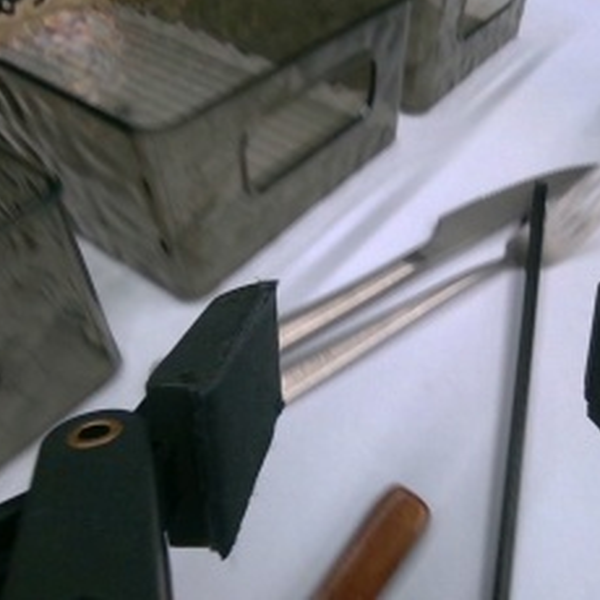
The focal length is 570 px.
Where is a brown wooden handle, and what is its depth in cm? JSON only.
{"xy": [395, 523], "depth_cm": 16.3}
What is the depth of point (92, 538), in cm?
5.0
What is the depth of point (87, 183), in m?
0.20
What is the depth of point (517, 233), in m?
0.26
